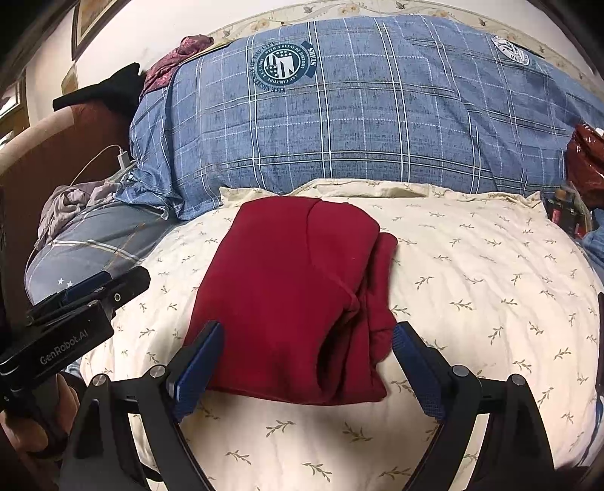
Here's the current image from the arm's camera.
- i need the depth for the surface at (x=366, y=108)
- Approximately 37.7 cm.
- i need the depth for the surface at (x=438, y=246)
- Approximately 26.7 cm.
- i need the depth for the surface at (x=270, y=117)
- Approximately 42.9 cm.
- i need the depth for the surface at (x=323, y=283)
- Approximately 18.6 cm.
